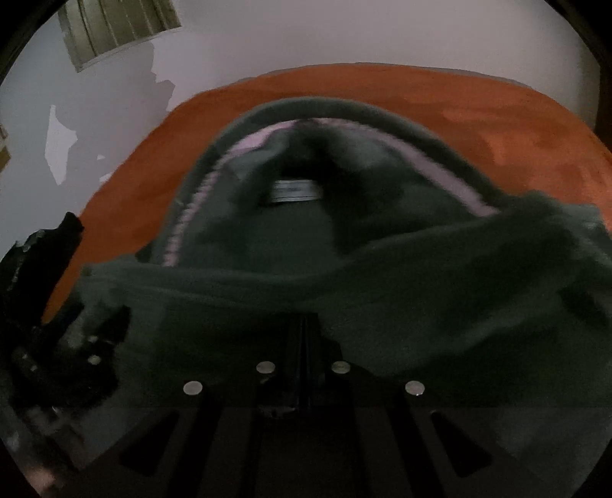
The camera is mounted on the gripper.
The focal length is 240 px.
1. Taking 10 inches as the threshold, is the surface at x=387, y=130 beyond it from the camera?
No
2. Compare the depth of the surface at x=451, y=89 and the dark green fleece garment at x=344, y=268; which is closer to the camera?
The dark green fleece garment at x=344, y=268
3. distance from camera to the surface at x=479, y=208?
~5.2 inches
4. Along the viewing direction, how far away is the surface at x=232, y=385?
~2.8 inches
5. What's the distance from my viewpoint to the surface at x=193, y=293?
~5.3 inches
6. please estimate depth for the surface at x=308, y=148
~7.2 inches
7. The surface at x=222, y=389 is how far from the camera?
~2.7 inches
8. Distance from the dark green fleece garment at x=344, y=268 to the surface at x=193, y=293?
~3.7 inches
